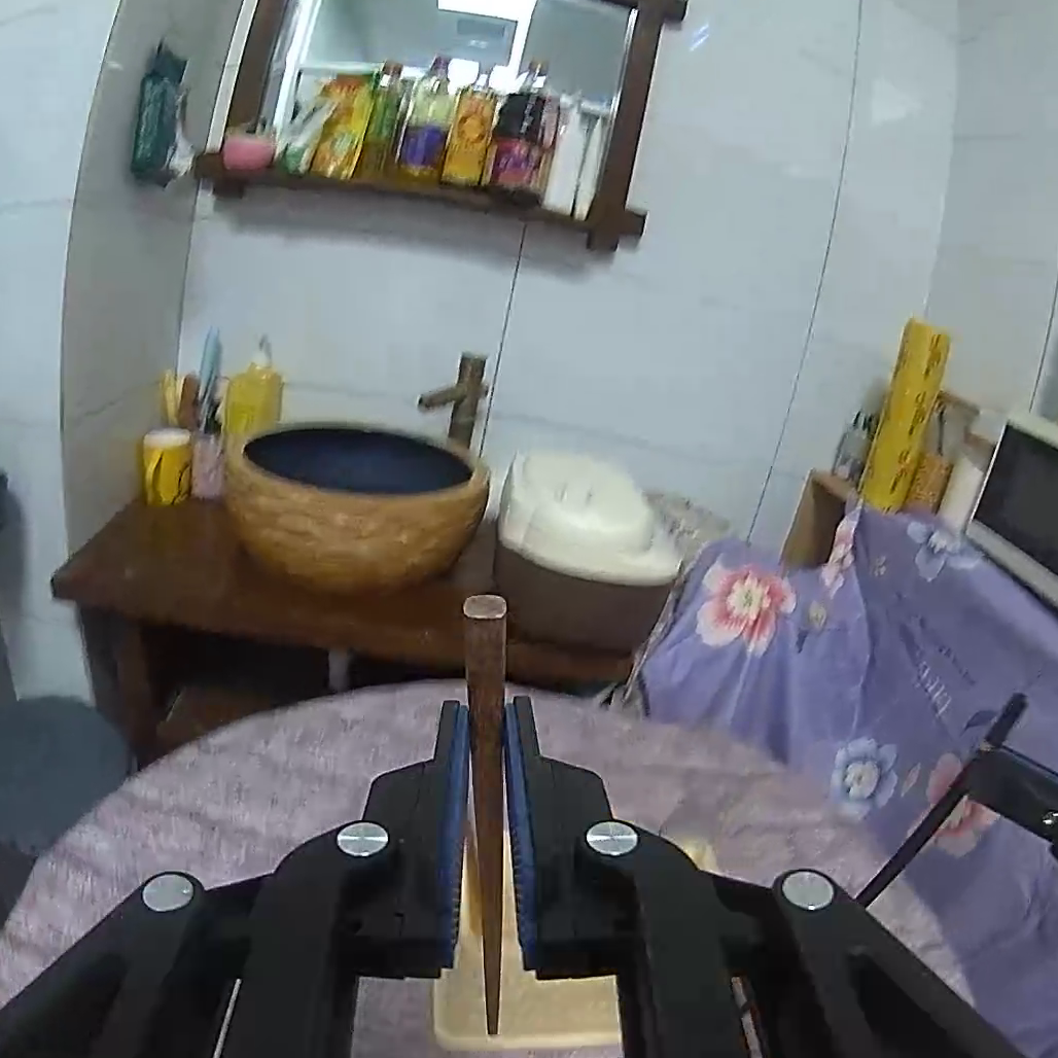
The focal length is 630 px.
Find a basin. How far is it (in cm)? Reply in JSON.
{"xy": [345, 508], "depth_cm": 72.8}
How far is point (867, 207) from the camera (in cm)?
97.4
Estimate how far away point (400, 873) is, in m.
0.076
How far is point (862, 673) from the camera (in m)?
0.877
